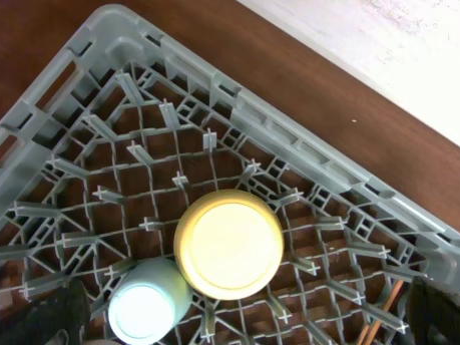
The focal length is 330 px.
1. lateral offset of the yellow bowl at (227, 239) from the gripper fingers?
0.021 m to the left
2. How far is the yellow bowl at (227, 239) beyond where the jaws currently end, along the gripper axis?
0.186 m
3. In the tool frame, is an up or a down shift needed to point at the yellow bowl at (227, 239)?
down
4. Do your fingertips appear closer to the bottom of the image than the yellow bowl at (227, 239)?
yes
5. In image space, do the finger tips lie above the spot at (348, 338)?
yes
